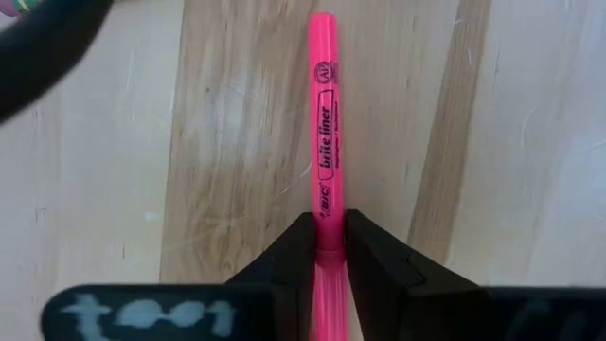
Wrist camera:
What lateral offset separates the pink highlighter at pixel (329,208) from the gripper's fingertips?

Left: 0.3 centimetres.

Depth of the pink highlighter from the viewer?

9.6 centimetres.

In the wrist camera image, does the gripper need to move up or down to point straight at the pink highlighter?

Up.

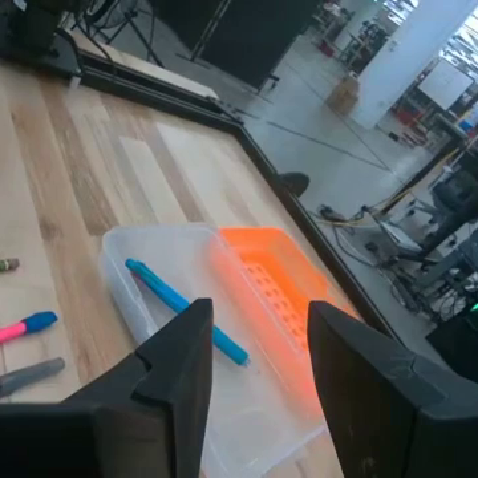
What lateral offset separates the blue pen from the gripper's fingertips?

Left: 6.1 centimetres.

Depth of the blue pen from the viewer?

37.1 centimetres.

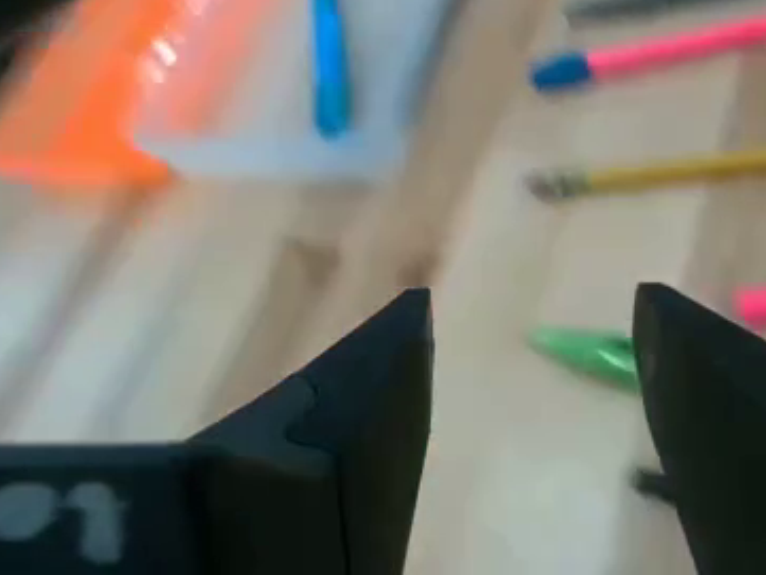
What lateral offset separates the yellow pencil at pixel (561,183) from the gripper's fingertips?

Right: 2.0 centimetres.

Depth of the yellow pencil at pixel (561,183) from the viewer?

25.4 centimetres.

